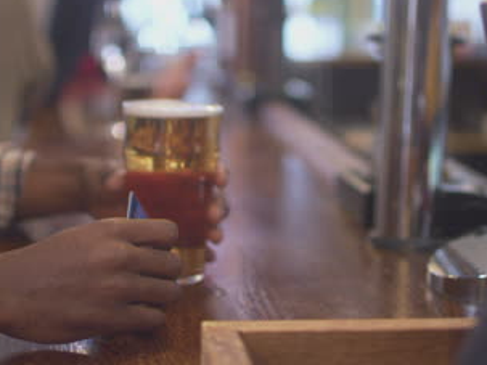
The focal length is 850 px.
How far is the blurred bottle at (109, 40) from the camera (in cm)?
294.3
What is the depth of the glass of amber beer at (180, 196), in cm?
98.9
